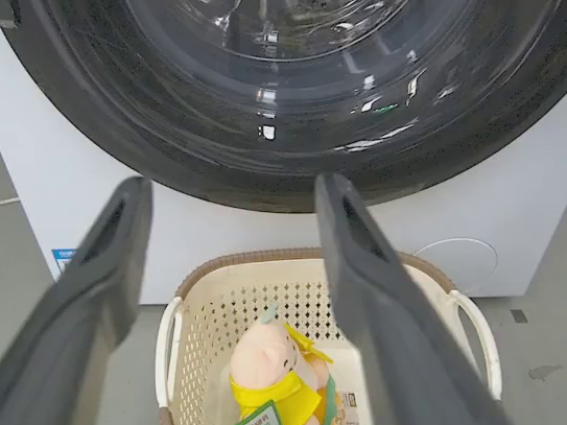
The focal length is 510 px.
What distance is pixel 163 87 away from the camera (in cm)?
44.2

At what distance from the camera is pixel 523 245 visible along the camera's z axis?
0.62 m

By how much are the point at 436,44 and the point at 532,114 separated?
100 mm

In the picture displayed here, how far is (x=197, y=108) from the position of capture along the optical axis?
1.504 feet

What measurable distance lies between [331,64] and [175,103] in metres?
0.16

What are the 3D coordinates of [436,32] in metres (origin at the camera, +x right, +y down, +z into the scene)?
(0.136, -0.160, 0.452)

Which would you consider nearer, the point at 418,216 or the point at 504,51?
the point at 504,51

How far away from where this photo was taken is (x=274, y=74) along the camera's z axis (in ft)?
1.62

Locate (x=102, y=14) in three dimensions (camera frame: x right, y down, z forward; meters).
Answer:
(-0.152, -0.165, 0.400)

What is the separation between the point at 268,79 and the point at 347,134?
0.10 metres

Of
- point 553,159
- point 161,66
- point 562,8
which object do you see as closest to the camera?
point 562,8

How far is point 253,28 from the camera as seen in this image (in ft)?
1.52

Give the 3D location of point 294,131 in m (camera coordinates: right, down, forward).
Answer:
(0.008, -0.075, 0.471)

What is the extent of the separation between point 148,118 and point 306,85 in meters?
0.16

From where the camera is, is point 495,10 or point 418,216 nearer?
point 495,10

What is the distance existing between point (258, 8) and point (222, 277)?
0.29 m

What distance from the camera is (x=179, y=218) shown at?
0.57m

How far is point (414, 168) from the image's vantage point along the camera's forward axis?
1.552 ft

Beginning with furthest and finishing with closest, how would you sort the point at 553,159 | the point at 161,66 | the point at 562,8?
the point at 553,159, the point at 161,66, the point at 562,8

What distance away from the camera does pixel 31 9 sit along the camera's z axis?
0.37 m

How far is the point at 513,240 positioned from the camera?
61.9 cm

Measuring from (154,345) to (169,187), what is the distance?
11.01 inches

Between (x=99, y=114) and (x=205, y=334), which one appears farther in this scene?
(x=205, y=334)
